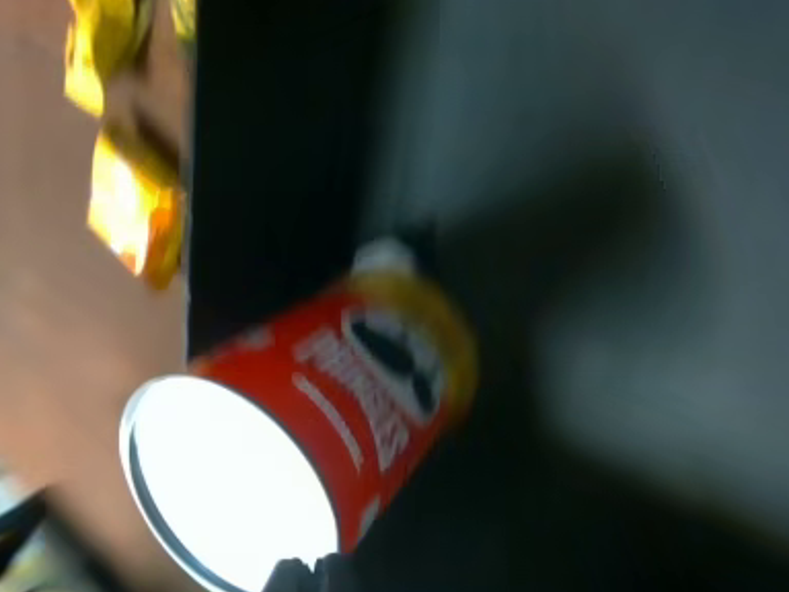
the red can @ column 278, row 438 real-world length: 0.12 m.
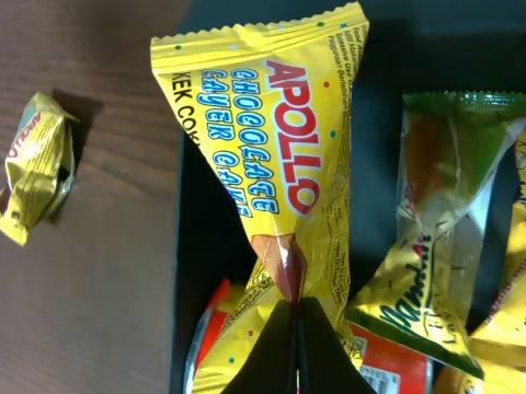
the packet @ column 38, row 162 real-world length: 0.10 m.
